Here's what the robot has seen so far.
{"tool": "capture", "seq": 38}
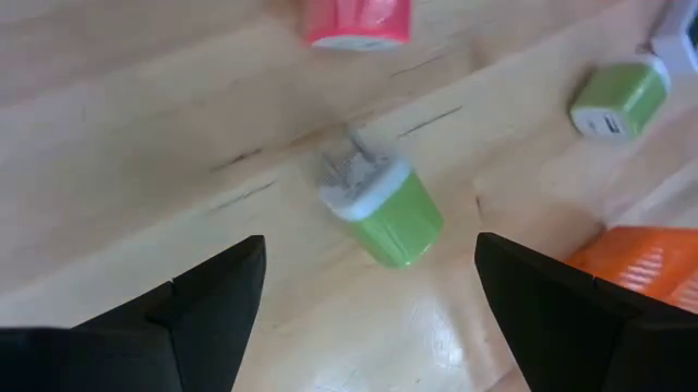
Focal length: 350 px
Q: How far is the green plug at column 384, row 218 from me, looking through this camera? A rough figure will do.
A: about 12 cm
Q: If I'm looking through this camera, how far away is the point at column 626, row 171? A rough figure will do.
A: about 23 cm
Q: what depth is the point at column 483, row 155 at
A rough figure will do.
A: about 17 cm
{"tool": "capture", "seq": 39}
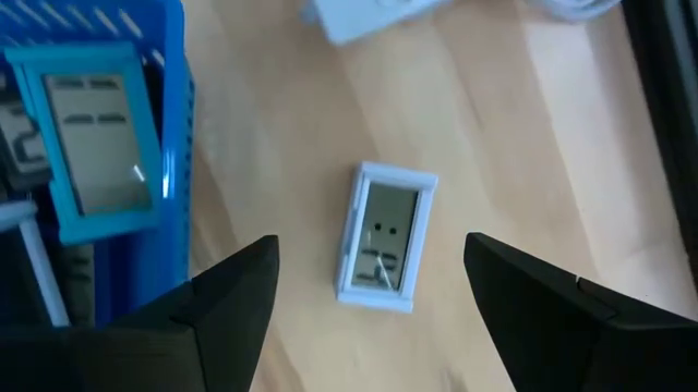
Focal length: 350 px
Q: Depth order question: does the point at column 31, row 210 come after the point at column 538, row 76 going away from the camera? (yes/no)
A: no
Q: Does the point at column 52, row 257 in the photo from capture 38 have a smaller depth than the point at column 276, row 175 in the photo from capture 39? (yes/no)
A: yes
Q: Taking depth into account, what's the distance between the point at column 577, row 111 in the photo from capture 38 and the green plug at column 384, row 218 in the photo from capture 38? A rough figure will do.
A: about 14 cm
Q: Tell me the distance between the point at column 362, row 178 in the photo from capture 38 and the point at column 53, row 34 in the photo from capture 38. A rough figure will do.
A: about 10 cm
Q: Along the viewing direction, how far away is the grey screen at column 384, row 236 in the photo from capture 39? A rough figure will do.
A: about 17 cm
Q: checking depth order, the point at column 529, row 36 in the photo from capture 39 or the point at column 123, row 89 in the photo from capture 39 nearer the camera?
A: the point at column 123, row 89 in the photo from capture 39
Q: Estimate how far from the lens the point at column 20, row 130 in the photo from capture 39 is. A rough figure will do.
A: about 12 cm
